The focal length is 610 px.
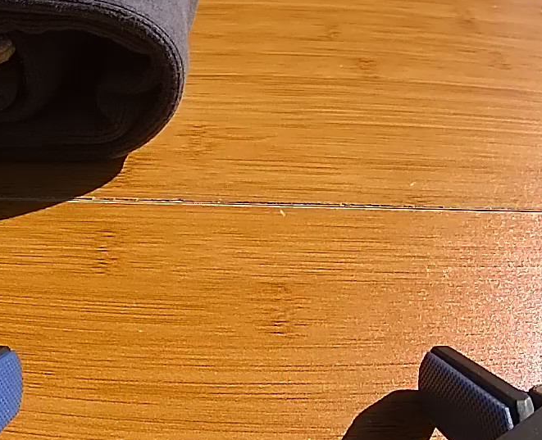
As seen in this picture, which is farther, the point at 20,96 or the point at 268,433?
the point at 20,96

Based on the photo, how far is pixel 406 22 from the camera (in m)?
0.333

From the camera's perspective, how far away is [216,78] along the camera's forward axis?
274 millimetres

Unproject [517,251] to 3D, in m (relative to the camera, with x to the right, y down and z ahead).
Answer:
(0.085, 0.011, 0.200)

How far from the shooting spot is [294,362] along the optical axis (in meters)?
0.164

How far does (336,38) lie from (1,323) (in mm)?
223

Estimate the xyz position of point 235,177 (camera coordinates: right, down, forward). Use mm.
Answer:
(-13, -15, 221)

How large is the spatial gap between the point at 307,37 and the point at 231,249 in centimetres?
16.0

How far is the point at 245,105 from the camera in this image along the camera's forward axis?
0.844 ft

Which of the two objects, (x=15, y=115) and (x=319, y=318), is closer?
(x=319, y=318)

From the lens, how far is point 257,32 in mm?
310

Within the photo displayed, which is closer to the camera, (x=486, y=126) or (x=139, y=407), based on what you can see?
(x=139, y=407)

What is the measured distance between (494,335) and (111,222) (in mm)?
128

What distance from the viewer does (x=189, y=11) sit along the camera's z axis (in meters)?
0.233

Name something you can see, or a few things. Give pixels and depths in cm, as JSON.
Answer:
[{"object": "dark grey fleece garment", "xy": [33, 20], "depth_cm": 18.9}, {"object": "bare honey-coloured bamboo tabletop", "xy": [377, 274], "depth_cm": 18.9}]

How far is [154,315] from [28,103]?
9.8 cm

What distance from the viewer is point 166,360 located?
162mm

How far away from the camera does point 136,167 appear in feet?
0.731
